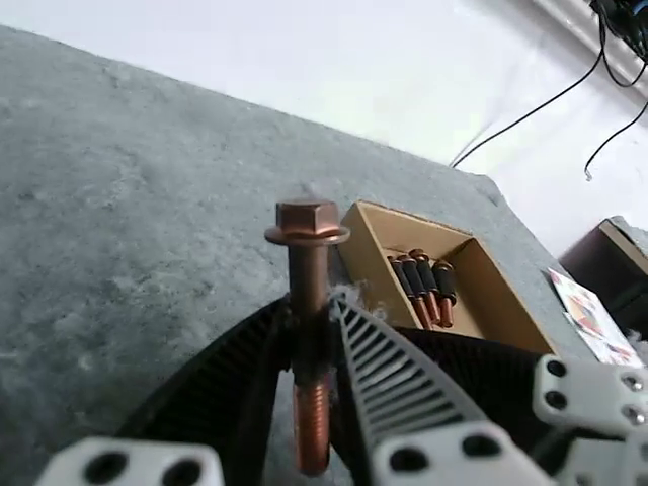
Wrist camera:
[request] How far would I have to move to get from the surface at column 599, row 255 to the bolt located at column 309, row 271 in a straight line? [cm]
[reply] 131.6 centimeters.
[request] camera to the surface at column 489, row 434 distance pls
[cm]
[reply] 7.4 centimeters.
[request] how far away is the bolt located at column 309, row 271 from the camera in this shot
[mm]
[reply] 114 millimeters.
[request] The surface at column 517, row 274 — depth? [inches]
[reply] 21.7 inches.
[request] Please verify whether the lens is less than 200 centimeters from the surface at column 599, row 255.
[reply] Yes.
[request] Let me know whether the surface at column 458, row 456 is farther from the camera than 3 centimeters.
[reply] Yes.
